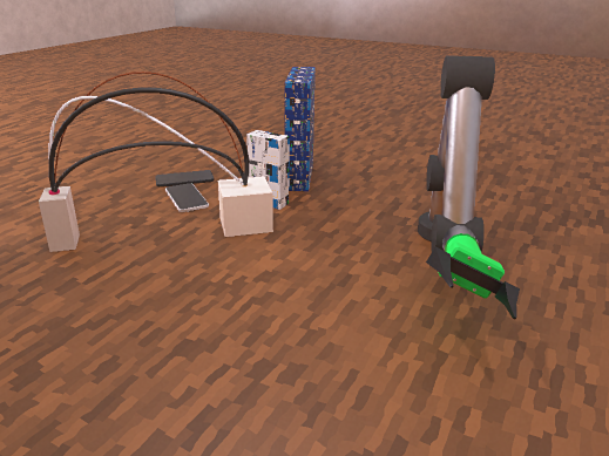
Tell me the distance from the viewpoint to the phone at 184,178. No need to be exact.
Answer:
roughly 144 cm
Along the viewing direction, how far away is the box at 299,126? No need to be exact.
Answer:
roughly 131 cm
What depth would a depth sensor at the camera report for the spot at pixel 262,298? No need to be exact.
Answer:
roughly 96 cm
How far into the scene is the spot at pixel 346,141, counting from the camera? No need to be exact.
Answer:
roughly 176 cm
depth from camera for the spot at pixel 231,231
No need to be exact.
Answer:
roughly 116 cm
